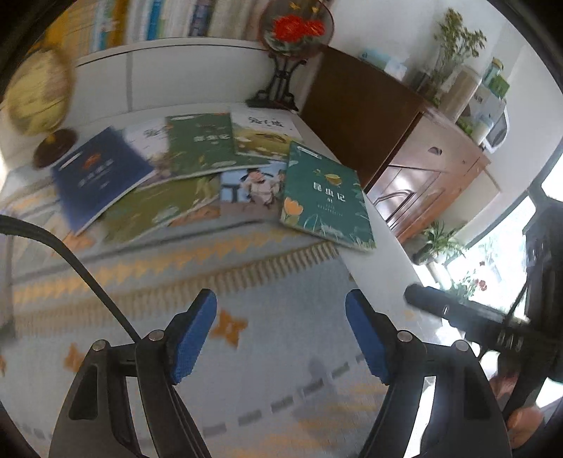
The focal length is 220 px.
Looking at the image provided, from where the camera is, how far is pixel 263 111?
511mm

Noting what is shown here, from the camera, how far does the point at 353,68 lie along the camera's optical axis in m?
0.387

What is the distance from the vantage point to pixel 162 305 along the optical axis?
20.1cm

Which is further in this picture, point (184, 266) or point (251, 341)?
point (184, 266)

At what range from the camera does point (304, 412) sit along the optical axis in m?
0.175

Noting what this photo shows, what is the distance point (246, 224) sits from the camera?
11.55 inches

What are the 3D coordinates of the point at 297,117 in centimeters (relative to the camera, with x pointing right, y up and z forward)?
(5.2, 33.2, 54.9)

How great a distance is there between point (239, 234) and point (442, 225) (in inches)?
62.11

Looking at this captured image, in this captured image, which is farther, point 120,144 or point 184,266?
point 120,144

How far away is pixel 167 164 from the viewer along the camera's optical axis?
0.989 ft

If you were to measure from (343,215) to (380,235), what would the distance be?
0.085 m

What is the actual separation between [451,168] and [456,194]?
0.586 meters

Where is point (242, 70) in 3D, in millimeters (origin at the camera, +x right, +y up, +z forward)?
(-94, 426, 440)

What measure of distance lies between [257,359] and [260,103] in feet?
1.945

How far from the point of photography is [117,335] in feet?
0.538

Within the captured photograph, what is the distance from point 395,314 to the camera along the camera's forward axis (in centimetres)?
27.8

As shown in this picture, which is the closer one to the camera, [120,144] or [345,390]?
[345,390]

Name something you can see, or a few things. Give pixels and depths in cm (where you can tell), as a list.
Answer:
- dark blue book (95, 175)
- brown cabinet (404, 148): 37.2 cm
- globe (35, 95)
- patterned runner (246, 274): 25.3 cm
- teal book (325, 201): 35.0 cm
- green book (202, 144): 34.5 cm
